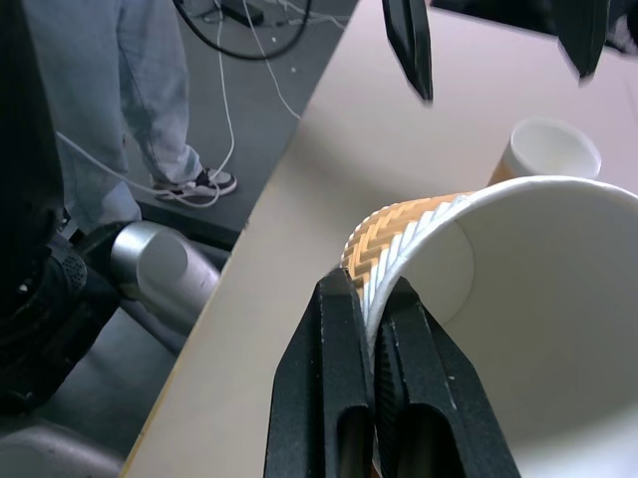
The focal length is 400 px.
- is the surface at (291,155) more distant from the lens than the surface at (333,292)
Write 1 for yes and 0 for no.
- 1
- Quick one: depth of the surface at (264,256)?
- 327 mm.
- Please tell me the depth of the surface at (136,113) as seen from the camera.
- 956 mm.
